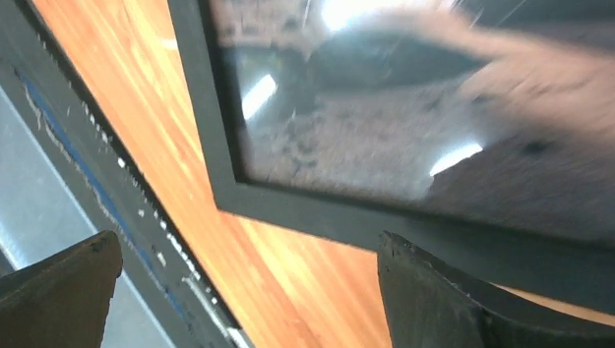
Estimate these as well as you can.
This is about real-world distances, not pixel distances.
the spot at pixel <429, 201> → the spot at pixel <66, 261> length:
13.2cm
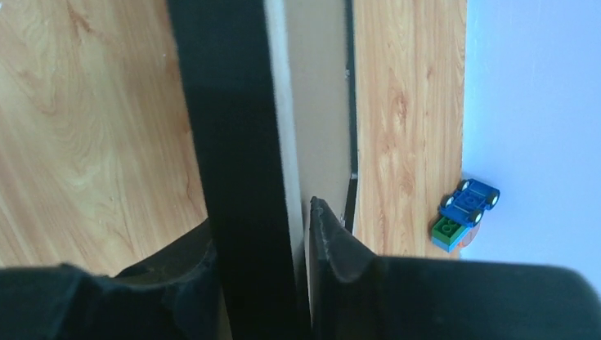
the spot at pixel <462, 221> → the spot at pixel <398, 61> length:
27.6cm
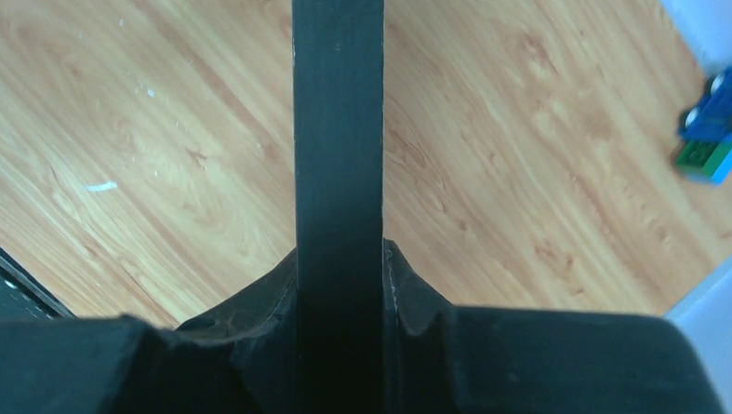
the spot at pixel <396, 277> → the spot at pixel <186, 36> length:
38.6cm
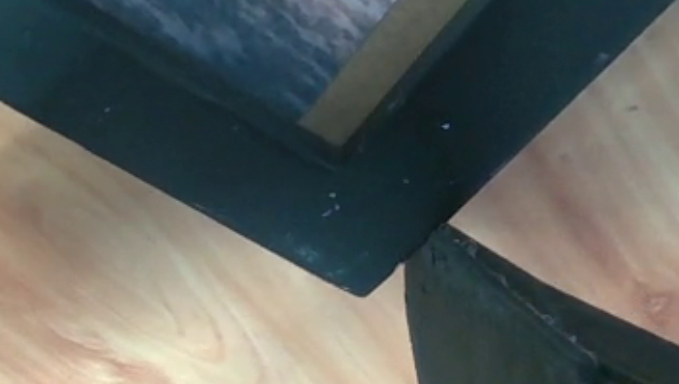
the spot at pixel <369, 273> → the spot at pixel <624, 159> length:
4.8cm
